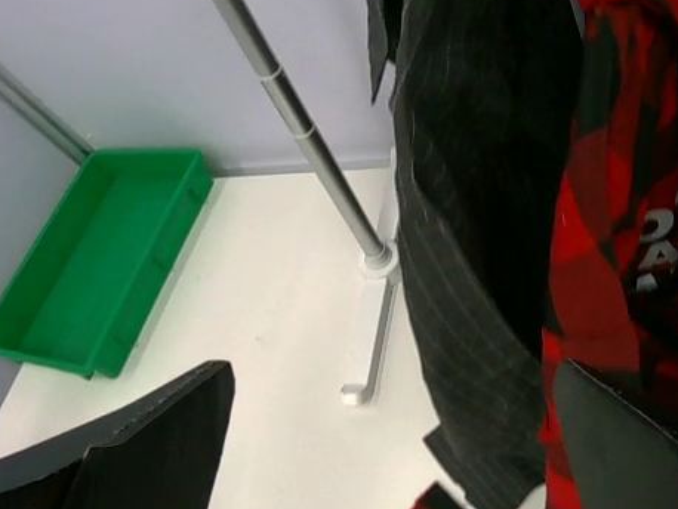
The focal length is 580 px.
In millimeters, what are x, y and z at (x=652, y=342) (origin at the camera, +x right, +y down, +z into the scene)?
(262, 73, 459)

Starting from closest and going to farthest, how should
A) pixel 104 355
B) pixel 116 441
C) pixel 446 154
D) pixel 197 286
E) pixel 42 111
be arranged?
pixel 116 441
pixel 446 154
pixel 104 355
pixel 197 286
pixel 42 111

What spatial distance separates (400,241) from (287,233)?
0.57 m

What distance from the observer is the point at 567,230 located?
0.740ft

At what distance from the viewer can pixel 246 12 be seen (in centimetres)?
44.4

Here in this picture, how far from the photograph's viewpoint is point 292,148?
2.944 feet

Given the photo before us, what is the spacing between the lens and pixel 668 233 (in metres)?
0.37

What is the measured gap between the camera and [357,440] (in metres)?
0.63

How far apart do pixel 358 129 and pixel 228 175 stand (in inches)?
10.14

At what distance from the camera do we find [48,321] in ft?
3.07

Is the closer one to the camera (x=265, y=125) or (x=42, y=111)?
(x=265, y=125)

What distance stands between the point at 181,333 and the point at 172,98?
33.7 centimetres

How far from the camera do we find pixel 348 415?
25.47 inches

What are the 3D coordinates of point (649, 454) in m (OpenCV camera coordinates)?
(0.050, 0.032, 0.087)

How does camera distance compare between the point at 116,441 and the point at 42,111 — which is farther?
the point at 42,111

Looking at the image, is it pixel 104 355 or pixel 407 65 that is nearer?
pixel 407 65

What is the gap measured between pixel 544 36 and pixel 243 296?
53.3cm

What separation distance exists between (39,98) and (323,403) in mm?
666

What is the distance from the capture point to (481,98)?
297mm

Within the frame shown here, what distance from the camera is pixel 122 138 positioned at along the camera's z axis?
990 millimetres

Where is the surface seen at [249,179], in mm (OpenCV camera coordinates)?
(-138, -115, 932)

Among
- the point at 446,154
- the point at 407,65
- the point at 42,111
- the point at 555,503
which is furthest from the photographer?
the point at 42,111

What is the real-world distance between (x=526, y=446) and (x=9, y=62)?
2.893ft
